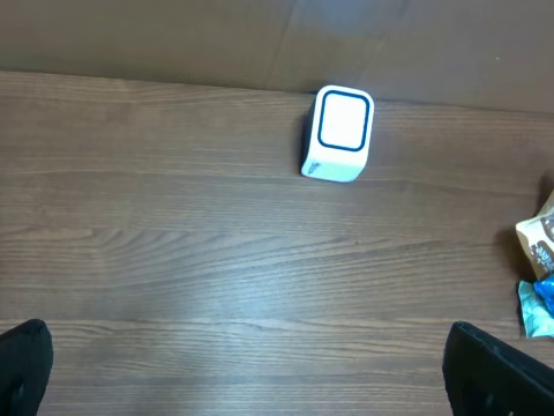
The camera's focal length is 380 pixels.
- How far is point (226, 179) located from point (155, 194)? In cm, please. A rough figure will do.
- Around 11 centimeters, point to point.
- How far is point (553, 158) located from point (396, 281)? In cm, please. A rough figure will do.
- Around 41 centimeters, point to point.
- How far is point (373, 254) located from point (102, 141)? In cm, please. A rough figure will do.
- Around 45 centimeters, point to point.
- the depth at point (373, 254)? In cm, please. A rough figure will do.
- 59 centimeters or so.
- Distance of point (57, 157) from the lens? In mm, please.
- Depth: 526 millimeters.
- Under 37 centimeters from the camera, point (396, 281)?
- No.
